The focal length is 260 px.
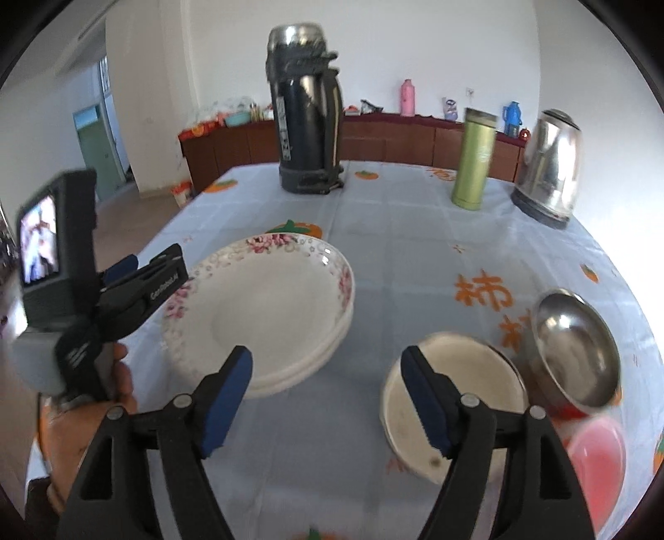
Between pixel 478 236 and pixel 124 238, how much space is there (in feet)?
10.428

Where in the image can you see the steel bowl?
(575,349)

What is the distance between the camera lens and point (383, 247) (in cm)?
32.5

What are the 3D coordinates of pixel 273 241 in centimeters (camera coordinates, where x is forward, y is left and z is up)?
(27.0, 5.5, 4.6)

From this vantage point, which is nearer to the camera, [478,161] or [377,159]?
[478,161]

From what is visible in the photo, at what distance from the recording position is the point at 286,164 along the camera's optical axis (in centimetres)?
43.5

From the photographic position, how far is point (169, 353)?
0.550ft

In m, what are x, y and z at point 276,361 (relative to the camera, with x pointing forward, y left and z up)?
(0.195, 0.038, -0.062)

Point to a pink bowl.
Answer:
[598,457]

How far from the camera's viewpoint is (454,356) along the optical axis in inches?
6.39

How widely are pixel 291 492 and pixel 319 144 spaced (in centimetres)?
47.2

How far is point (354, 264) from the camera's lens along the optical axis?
0.302 meters

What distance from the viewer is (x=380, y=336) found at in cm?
22.6

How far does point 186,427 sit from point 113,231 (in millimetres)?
3633

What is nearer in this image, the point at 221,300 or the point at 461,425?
the point at 461,425

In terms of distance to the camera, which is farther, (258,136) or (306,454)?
(258,136)

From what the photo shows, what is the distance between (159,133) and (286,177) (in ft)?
10.690

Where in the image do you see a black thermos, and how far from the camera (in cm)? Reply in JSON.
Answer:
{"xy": [307, 112], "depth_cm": 35.7}

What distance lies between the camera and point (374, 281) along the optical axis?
28.0 centimetres

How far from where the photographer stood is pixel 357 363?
0.209m
